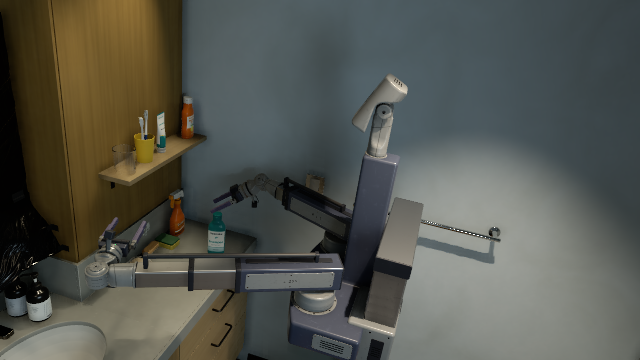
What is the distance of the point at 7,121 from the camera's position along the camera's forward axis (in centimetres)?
144.1

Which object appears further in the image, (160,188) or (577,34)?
(160,188)

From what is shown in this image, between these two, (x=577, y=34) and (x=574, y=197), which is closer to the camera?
(x=577, y=34)

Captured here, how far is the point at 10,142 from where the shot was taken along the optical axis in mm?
1477

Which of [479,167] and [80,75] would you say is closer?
[80,75]

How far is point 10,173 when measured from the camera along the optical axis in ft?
4.95

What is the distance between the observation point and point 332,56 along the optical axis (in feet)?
6.04

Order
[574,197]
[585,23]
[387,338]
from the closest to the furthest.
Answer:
[387,338]
[585,23]
[574,197]

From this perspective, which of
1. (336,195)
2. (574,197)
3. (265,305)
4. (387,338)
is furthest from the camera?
(265,305)

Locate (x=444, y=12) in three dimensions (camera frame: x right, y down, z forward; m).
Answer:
(0.448, -0.602, 1.670)

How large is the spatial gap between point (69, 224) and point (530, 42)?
1.73 metres

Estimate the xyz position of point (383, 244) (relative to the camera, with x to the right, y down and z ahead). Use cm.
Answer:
(19.2, 19.5, 140.4)

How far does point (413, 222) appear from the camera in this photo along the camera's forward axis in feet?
5.10

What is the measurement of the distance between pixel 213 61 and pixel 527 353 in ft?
6.26

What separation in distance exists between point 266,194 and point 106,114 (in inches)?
31.13

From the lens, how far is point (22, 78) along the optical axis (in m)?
1.43

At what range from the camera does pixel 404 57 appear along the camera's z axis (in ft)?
5.80

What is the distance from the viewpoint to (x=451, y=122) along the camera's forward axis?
181.1 centimetres

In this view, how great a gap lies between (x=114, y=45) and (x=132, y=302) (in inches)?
37.18

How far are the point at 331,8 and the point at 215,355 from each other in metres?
1.62

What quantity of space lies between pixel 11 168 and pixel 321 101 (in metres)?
1.13

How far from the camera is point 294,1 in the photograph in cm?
180.2

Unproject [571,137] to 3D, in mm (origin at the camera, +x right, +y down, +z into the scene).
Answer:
(926, -156, 1710)
